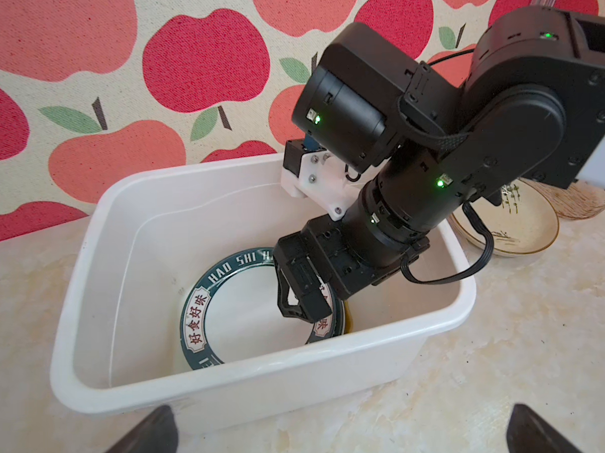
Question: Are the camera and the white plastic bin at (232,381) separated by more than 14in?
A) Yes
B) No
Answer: B) No

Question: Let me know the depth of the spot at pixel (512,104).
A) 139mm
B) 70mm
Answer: A) 139mm

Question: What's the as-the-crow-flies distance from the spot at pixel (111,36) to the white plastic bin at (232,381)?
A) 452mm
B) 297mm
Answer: A) 452mm

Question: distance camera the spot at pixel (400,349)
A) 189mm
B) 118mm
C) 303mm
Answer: C) 303mm

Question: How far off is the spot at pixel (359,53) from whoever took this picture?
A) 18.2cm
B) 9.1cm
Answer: A) 18.2cm

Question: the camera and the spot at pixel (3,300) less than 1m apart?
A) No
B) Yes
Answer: B) Yes

